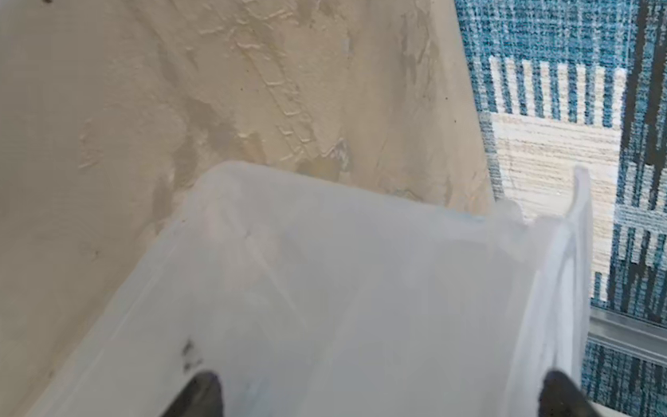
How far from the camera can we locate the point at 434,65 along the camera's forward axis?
312 millimetres

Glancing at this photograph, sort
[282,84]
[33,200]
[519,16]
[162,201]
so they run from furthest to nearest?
[519,16] → [282,84] → [162,201] → [33,200]

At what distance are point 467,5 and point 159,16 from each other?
0.948 feet

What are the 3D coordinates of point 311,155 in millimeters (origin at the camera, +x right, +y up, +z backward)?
(-8, 22, -223)

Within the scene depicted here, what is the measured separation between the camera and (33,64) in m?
0.12

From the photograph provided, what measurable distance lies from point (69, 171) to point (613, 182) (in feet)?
1.52

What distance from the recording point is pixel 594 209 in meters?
0.52

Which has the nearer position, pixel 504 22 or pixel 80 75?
pixel 80 75

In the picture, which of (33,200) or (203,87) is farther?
(203,87)

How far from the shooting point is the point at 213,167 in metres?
0.18

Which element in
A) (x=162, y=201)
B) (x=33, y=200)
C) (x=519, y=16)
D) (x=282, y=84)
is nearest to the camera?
(x=33, y=200)

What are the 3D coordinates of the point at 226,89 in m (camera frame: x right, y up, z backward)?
(-0.034, 0.036, -0.173)

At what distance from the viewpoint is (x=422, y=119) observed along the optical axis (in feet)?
1.02

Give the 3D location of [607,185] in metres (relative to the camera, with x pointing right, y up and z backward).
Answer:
(0.254, 0.020, -0.479)

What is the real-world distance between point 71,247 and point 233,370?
0.164ft

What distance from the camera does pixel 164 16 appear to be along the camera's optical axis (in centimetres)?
14.5

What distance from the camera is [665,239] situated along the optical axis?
0.51 metres

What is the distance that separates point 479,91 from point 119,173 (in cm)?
36.3

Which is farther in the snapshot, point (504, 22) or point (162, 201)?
point (504, 22)

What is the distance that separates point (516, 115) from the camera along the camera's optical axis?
0.46m

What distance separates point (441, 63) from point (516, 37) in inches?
4.00

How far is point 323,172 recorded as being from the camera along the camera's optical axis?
0.764ft

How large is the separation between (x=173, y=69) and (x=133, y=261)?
0.166 ft
